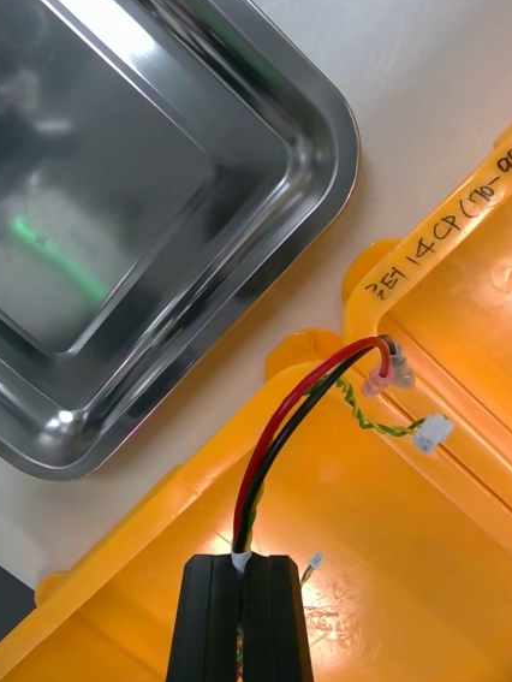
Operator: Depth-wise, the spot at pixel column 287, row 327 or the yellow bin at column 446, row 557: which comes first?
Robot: spot at pixel column 287, row 327
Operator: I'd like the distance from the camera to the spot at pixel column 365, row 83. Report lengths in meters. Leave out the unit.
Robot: 0.218
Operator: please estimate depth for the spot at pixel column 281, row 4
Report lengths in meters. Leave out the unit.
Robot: 0.209
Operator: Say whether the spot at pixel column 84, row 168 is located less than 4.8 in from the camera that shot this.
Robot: no
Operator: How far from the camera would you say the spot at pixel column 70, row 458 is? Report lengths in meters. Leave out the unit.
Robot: 0.266
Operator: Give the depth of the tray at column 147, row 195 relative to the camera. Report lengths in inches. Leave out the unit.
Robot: 9.4
